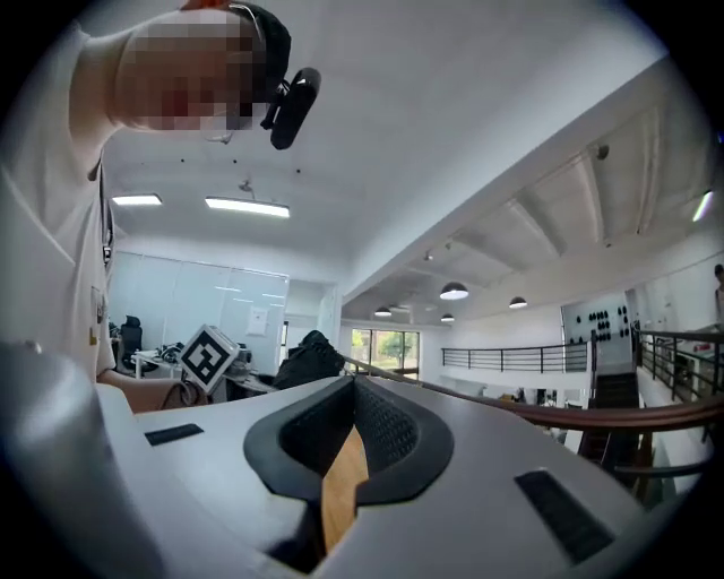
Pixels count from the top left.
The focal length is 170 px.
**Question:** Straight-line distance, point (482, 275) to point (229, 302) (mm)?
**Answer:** 7328

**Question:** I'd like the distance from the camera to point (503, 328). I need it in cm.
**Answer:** 548.2

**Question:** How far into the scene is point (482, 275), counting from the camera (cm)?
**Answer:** 529.9

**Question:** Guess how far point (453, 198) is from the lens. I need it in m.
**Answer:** 1.145

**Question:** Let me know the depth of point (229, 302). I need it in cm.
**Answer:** 283.1

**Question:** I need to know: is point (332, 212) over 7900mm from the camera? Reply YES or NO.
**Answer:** NO

